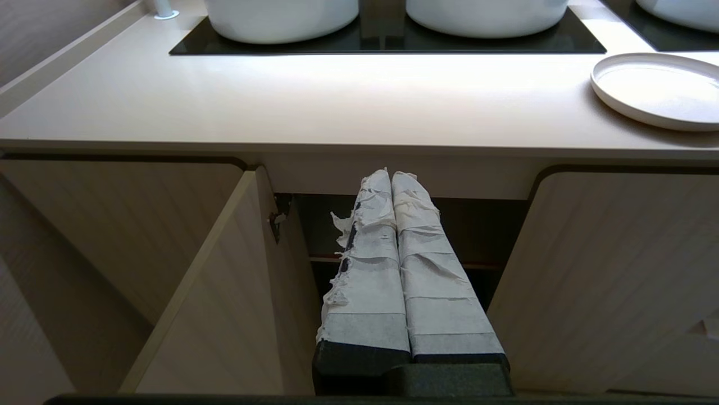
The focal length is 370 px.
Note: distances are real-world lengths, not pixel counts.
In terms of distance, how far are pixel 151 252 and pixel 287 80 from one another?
0.42 meters

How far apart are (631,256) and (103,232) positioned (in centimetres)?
92.8

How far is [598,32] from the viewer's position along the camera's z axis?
692 millimetres

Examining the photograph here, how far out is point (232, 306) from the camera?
1.553ft

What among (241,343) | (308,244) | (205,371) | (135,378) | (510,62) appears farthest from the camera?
(308,244)

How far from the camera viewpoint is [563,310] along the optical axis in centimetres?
73.4

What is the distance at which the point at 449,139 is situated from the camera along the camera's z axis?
1.560ft

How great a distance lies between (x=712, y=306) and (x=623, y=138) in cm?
47.4

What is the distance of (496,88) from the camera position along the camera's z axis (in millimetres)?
564

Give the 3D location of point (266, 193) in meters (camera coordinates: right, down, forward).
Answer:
(-0.139, -0.022, 0.549)

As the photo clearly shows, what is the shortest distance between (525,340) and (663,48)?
2.117 ft

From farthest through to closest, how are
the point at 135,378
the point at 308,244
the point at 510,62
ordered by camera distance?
the point at 308,244 > the point at 510,62 > the point at 135,378

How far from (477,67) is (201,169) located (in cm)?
47.6

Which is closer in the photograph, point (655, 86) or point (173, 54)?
point (655, 86)

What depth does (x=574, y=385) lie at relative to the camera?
3.316 ft

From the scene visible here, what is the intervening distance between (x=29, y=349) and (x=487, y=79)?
0.97 m

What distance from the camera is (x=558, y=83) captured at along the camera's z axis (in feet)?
1.86

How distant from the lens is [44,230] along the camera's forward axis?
0.70 m

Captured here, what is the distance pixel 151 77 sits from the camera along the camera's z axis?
647mm

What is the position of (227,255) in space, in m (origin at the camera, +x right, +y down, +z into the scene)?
(-0.162, 0.058, 0.448)

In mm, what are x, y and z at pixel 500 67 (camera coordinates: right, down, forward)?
(239, -237, 610)

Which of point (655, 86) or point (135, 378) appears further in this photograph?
point (655, 86)

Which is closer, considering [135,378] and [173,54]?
[135,378]
